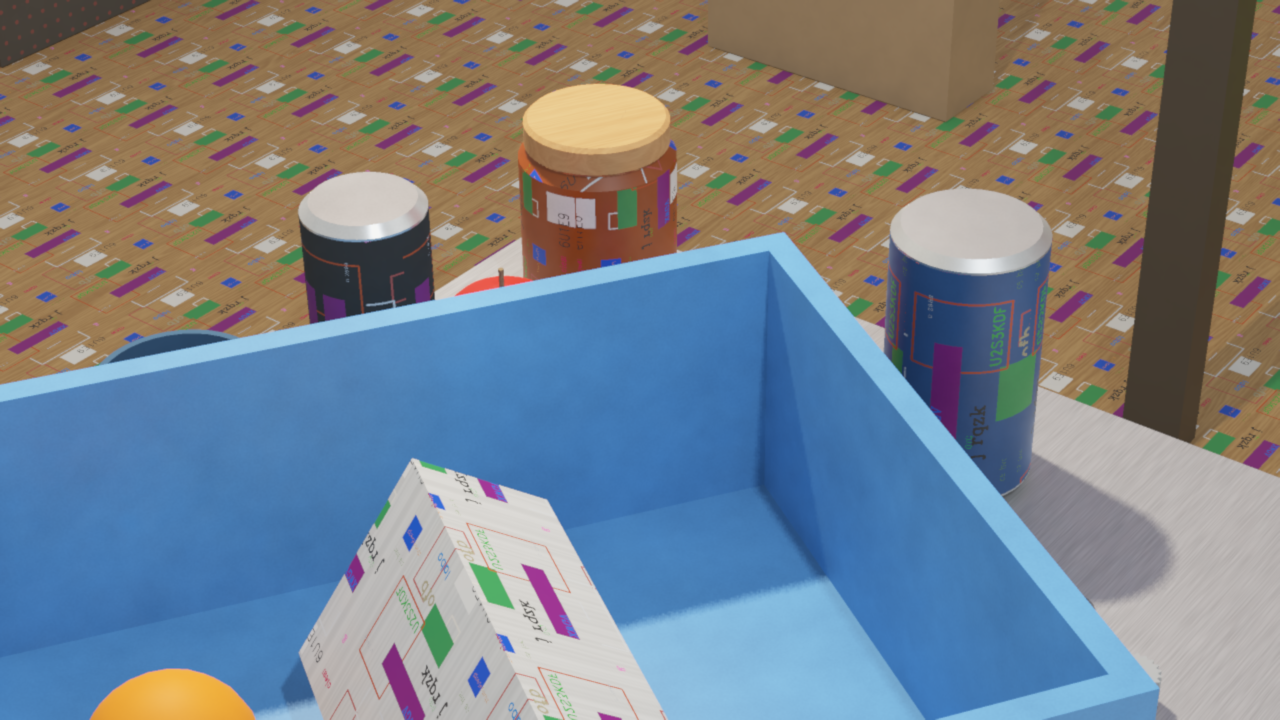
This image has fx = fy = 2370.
measured depth of the jar at (596, 180) ... 1095 mm
the can at (972, 320) distance from lens ... 957 mm
depth reading for the surface at (957, 576) ... 838 mm
the surface at (439, 278) depth value ... 2917 mm
the surface at (551, 225)/the surface at (182, 632) farther from lens ... the surface at (551, 225)
